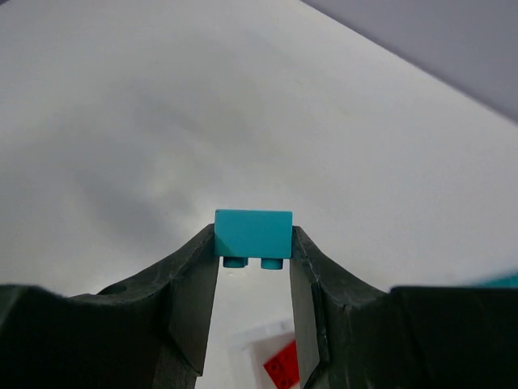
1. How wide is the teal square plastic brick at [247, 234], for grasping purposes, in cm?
2
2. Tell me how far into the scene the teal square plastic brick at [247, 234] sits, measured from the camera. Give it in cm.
12
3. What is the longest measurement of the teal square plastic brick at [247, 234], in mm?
30
